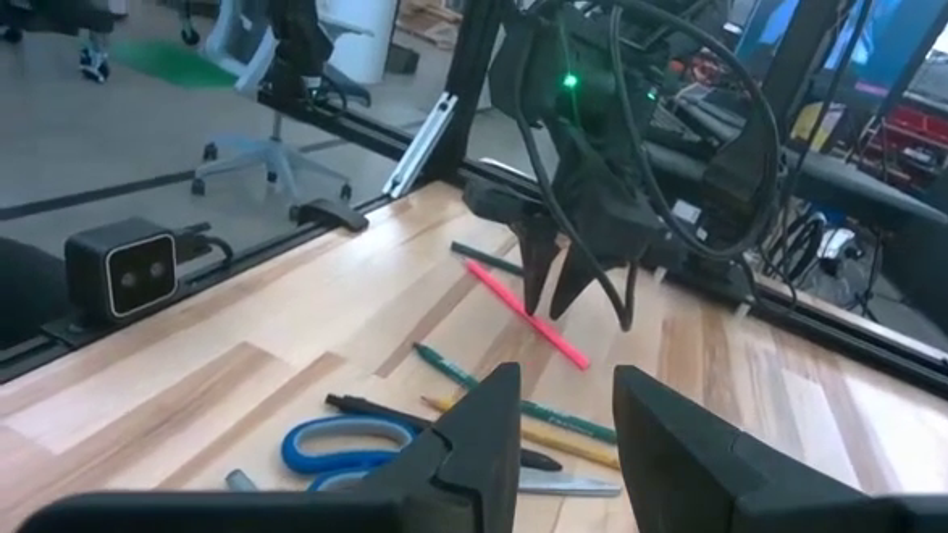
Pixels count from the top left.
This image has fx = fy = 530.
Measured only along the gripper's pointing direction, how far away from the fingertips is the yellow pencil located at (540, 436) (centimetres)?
Something like 18.9 cm.
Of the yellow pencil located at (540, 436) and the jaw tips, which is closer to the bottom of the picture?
The yellow pencil located at (540, 436) is closer to the bottom edge than the jaw tips.
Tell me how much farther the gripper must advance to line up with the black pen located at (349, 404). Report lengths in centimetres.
16.8 cm from the fingertips.
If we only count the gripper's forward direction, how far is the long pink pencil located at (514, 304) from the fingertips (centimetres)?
It's 34.9 cm.
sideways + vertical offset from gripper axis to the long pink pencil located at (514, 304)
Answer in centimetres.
The gripper should go 1.5 cm left and 12.2 cm down.
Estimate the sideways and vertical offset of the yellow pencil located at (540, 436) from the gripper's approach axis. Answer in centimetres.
The alignment correction needed for the yellow pencil located at (540, 436) in gripper coordinates is 0.3 cm right and 15.0 cm down.
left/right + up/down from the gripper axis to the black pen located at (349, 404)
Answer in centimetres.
The sideways and vertical offset from the gripper's axis to the black pen located at (349, 404) is 10.9 cm left and 11.2 cm down.
